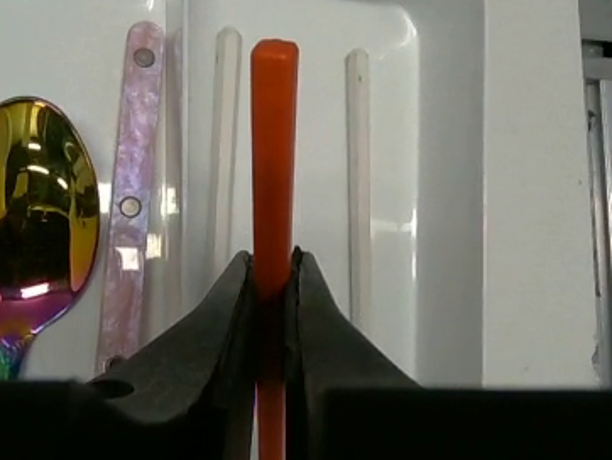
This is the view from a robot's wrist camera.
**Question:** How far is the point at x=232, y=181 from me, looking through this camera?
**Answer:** 21.7 cm from the camera.

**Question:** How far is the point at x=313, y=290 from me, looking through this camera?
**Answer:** 11.8 cm from the camera.

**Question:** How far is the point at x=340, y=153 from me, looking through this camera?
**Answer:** 23.1 cm from the camera.

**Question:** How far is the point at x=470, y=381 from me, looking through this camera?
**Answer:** 21.3 cm from the camera.

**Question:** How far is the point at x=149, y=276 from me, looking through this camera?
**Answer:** 20.2 cm from the camera.

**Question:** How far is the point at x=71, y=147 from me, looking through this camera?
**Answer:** 17.8 cm from the camera.

